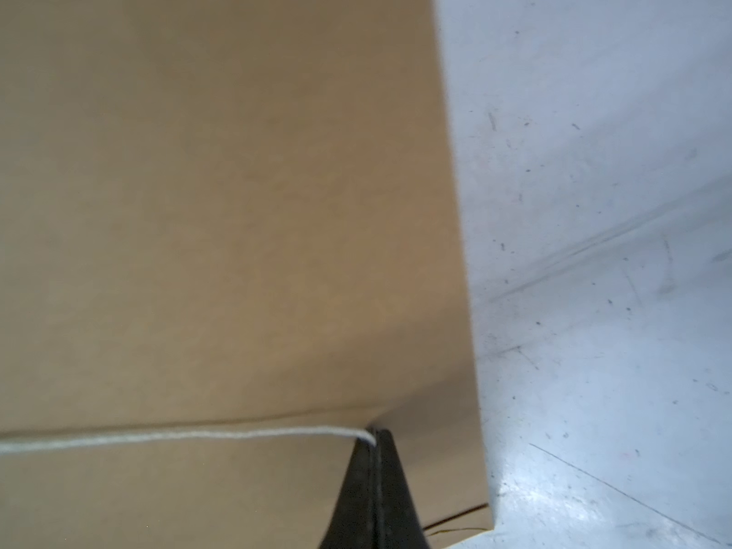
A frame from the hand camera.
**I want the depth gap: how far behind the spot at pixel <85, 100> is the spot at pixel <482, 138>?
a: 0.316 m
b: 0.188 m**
b

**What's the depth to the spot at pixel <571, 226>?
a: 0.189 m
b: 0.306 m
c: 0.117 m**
a

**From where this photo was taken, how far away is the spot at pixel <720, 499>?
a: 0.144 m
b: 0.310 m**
a

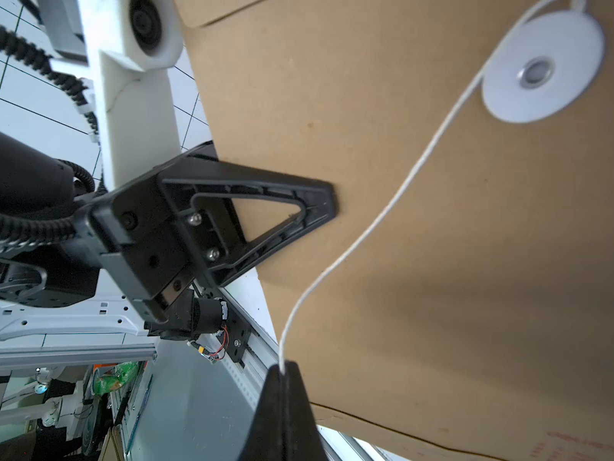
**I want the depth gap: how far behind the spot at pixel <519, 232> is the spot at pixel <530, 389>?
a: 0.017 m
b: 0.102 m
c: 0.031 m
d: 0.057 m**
c

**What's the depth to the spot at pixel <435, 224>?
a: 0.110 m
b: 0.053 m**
a

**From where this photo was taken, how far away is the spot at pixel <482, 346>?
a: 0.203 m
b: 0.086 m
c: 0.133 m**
c

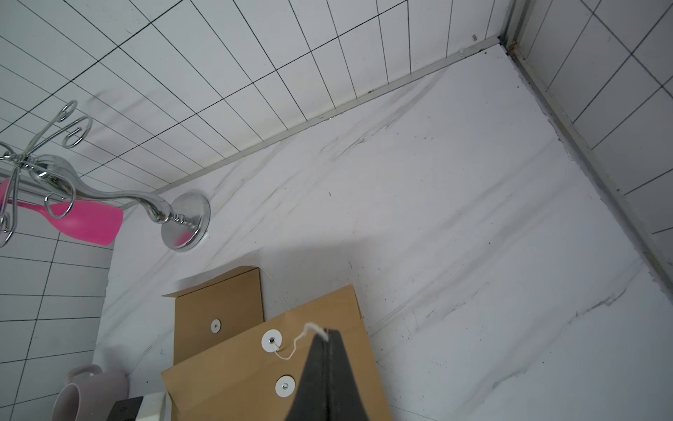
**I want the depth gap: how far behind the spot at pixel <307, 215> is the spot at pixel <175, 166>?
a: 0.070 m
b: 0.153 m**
b

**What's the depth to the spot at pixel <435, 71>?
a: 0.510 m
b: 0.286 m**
a

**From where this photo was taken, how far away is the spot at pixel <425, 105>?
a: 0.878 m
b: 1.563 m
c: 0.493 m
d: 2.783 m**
c

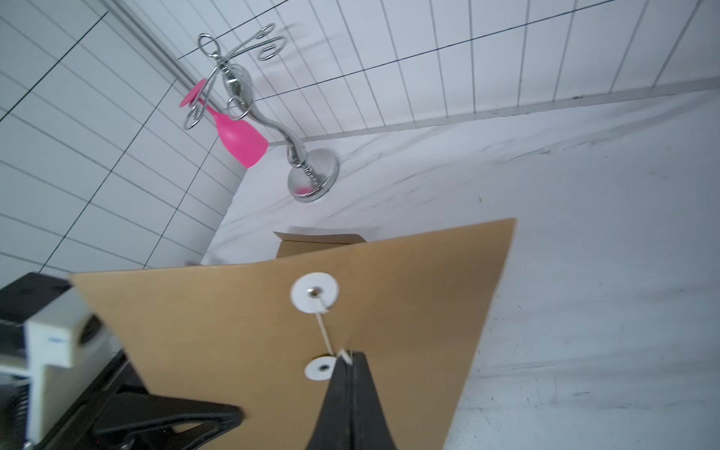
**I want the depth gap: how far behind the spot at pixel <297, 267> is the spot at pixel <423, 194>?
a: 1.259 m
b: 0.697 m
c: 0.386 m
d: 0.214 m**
c

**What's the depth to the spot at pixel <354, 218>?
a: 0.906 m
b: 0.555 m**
b

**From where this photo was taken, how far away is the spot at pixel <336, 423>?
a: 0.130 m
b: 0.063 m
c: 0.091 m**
b

